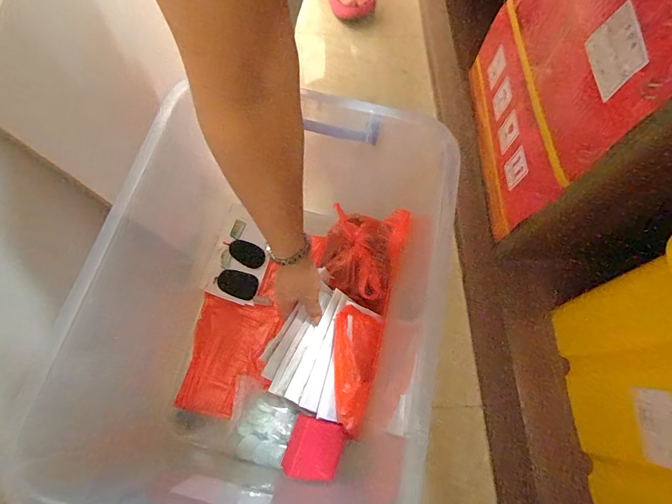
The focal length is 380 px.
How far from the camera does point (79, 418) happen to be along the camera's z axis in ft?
1.497

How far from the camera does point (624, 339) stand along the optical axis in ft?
1.256

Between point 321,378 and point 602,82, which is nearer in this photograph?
point 602,82

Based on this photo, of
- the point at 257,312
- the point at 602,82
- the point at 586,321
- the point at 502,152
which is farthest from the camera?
the point at 257,312

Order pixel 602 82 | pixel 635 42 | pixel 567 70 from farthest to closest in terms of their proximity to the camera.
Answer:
pixel 567 70, pixel 602 82, pixel 635 42

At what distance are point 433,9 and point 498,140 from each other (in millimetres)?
468

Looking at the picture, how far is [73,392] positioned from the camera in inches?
18.04

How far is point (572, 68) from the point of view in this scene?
1.243 ft

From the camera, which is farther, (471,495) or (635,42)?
(471,495)

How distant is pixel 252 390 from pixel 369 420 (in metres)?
0.174

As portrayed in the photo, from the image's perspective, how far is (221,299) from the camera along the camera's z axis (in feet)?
1.920

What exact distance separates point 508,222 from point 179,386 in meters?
0.509

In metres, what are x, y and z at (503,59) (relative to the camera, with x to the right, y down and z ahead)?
(0.235, -0.270, 0.528)

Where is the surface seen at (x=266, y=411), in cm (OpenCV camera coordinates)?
(-9.5, 21.6, 51.0)

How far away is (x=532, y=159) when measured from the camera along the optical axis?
0.456 metres

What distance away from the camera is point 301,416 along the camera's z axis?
50.3 centimetres

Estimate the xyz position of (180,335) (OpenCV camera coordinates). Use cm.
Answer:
(-22.9, 12.3, 55.4)

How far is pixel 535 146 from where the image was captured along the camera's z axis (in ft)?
1.477

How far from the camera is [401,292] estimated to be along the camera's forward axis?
21.06 inches

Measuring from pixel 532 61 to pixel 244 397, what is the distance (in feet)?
1.880

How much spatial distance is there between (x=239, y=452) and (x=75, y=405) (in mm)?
212

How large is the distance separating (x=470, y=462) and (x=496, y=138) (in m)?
0.482

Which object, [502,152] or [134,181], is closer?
[134,181]
